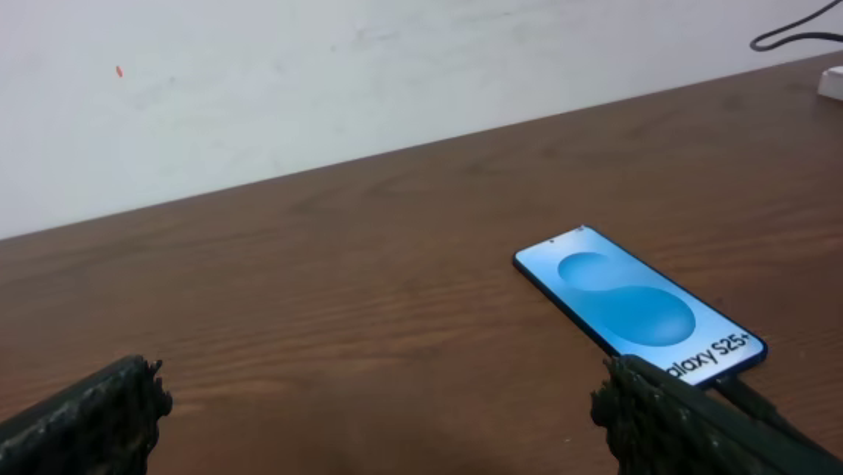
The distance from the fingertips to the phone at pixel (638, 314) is 27.5 centimeters.
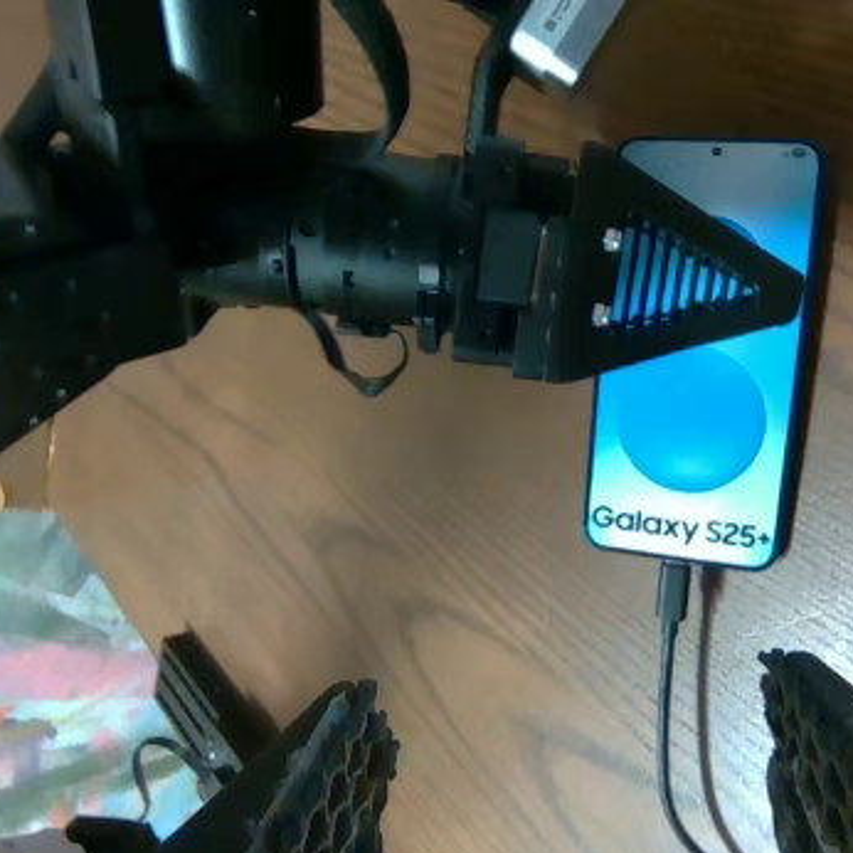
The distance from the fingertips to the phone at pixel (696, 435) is 21.2 centimeters.
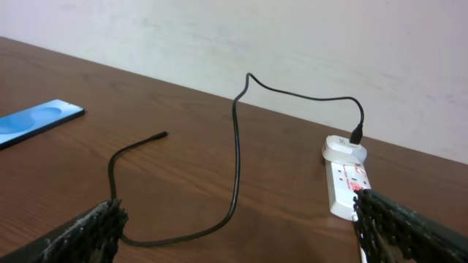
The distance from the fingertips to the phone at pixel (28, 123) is 44.3 centimeters.
